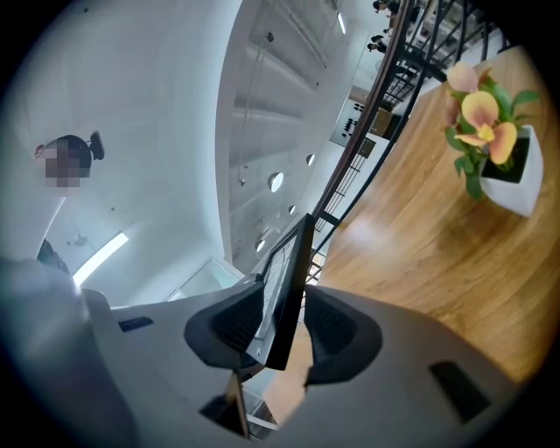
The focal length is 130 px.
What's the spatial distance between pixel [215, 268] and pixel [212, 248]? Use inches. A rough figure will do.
approximately 18 inches
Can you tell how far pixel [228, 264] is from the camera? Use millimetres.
approximately 2590 millimetres
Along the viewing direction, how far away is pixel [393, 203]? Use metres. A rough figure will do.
approximately 0.34 metres
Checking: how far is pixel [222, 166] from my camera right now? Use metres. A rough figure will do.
approximately 1.43 metres
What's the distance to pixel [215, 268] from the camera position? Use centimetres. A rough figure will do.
approximately 262 centimetres
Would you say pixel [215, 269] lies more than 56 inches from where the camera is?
yep
